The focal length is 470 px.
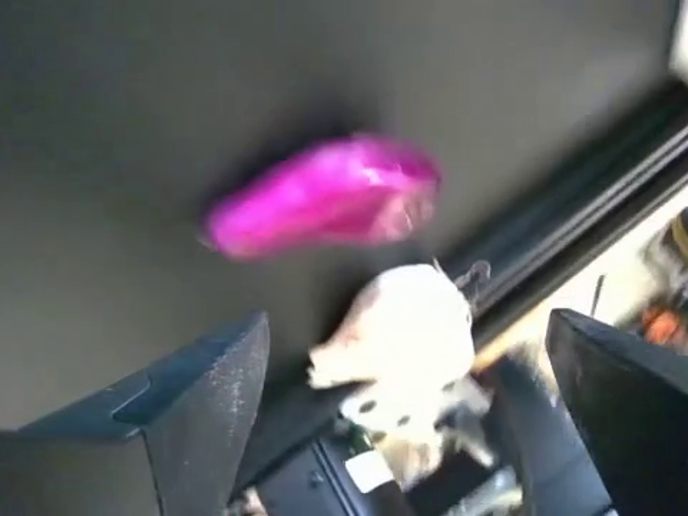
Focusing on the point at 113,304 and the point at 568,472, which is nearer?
the point at 113,304

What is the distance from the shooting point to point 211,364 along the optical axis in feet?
0.256

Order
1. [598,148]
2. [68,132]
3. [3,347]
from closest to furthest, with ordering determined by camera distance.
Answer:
1. [68,132]
2. [3,347]
3. [598,148]

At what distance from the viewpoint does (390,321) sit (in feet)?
0.544

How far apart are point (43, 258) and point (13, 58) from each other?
0.138 ft

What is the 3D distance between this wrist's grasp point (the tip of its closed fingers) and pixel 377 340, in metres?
0.061

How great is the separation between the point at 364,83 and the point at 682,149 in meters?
0.175

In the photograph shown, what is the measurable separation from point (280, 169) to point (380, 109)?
0.099 ft

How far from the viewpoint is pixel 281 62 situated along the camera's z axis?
9.8 cm

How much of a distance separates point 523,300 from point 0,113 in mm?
204

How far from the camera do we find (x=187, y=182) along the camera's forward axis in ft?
0.352

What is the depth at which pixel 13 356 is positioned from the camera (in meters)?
0.116

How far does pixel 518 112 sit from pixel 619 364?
100 millimetres

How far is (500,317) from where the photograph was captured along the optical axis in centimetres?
22.2

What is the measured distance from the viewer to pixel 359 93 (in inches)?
4.45

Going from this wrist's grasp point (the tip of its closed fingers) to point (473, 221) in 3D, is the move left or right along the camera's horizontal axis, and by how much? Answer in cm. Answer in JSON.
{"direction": "right", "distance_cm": 3.4}

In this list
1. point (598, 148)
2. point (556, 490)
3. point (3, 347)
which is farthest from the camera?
point (556, 490)

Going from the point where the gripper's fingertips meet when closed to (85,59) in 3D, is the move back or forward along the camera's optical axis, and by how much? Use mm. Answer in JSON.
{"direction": "back", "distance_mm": 27}

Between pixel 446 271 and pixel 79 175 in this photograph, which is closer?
pixel 79 175

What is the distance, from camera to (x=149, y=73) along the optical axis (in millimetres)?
87

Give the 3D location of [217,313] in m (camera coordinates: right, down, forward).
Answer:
(-0.038, 0.017, 0.144)

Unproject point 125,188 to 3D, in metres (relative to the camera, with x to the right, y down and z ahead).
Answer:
(-0.046, -0.015, 0.101)

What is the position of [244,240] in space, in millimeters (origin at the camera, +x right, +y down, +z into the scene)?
(-24, -4, 115)

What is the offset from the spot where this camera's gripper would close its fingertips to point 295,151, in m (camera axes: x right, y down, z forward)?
(-0.030, -0.045, 0.008)

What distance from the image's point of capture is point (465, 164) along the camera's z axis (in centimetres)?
15.4

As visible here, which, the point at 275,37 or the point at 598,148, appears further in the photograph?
the point at 598,148

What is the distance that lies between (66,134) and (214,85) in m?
0.028
